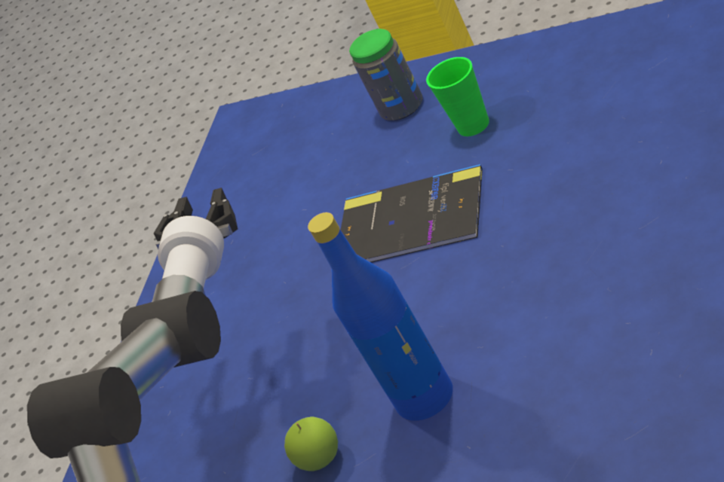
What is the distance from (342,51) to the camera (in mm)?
4046

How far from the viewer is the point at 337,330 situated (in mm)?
1749

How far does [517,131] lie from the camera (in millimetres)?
1900

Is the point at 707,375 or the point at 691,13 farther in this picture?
the point at 691,13

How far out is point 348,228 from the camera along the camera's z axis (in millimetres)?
1884

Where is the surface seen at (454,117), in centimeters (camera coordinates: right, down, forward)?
(13.5, -18.0, 191.8)

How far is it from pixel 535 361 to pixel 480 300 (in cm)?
14.4

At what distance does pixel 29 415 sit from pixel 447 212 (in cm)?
71.1

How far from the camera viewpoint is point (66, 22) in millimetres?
5066

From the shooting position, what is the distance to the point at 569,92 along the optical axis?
191.7cm

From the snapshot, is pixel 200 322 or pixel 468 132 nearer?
pixel 200 322

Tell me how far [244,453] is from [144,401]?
22.2 cm

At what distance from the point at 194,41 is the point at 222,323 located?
2788 mm

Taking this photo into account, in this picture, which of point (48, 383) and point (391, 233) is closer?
point (48, 383)

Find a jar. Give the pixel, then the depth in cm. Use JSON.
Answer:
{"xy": [385, 74], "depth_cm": 198.5}

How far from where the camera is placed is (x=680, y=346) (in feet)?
4.879

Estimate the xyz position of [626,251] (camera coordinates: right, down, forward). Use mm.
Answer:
(329, 14, 1632)

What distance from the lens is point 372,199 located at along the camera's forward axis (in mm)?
1910

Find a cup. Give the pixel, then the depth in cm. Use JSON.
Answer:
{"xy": [459, 95], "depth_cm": 188.1}
